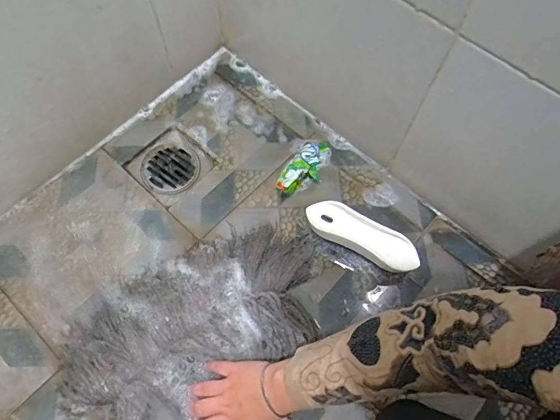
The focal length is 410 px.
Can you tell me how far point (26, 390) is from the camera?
54.9cm

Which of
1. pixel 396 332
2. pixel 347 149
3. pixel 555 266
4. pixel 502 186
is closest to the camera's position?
pixel 396 332

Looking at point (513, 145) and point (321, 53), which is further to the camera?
point (321, 53)

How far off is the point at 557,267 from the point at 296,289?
325 millimetres

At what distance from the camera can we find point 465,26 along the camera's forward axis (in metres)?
0.420

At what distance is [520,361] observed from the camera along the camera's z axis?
268 millimetres

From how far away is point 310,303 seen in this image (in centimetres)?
60.3

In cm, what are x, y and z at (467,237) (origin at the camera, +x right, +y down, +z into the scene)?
(29.5, 4.4, 64.6)

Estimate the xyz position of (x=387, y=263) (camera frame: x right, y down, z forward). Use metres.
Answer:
(0.154, 0.076, 0.585)

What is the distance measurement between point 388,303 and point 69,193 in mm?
539

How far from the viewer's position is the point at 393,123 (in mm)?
600

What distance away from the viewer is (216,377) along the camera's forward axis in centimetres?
52.7

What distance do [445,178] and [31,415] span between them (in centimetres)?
65.1

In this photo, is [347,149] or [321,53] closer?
[321,53]

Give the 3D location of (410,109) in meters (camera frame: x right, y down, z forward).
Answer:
(0.174, -0.134, 0.547)

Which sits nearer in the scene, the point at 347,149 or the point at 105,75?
the point at 105,75

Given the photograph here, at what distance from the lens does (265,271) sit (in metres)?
0.614

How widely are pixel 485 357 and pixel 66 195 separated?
63.6 centimetres

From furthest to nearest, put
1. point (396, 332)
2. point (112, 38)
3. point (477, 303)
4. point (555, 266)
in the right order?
point (112, 38), point (555, 266), point (396, 332), point (477, 303)

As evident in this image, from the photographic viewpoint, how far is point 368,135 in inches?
26.32

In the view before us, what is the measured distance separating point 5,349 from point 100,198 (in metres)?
0.251

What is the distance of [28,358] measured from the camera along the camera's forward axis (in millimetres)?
566

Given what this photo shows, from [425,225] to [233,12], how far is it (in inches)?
18.70
